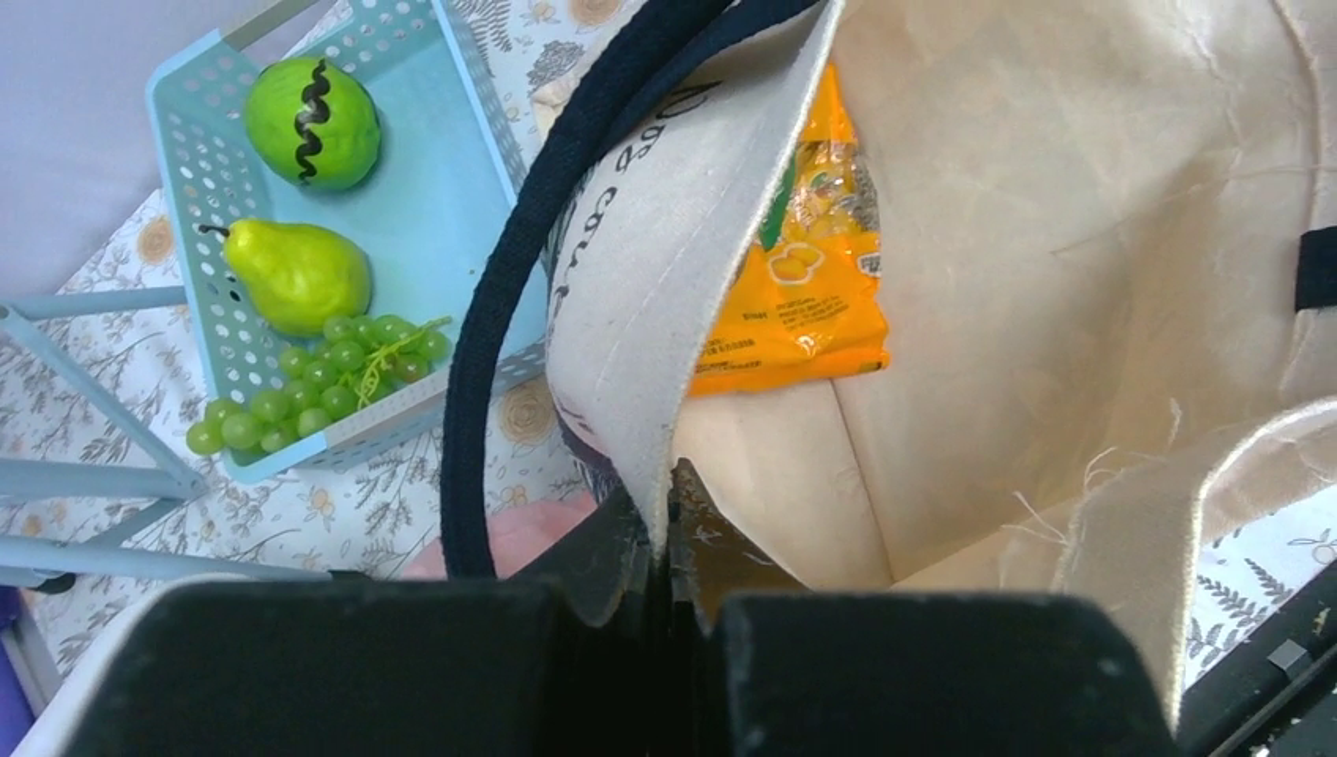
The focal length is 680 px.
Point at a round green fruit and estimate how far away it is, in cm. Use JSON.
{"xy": [308, 114], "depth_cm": 41.5}
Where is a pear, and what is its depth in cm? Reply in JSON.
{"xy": [303, 272], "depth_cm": 40.3}
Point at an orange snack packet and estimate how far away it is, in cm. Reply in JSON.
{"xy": [800, 327], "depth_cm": 33.3}
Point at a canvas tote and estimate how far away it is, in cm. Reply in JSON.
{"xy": [1088, 213], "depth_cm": 30.2}
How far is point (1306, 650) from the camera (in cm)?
30.5
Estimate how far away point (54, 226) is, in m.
0.512
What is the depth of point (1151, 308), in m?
0.283
